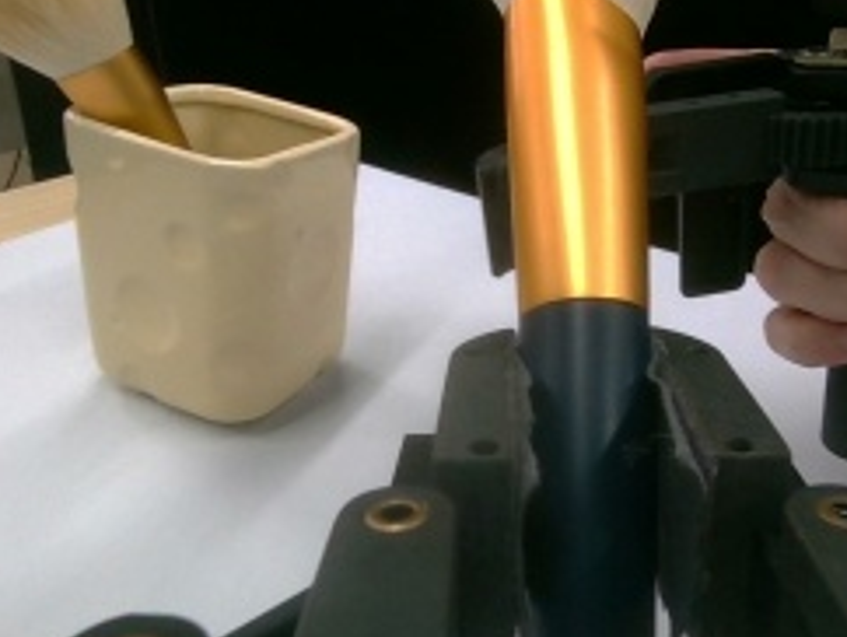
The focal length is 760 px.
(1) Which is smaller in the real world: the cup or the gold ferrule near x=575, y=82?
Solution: the gold ferrule
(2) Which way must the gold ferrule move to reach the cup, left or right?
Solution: left
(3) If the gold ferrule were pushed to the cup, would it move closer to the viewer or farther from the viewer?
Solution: farther
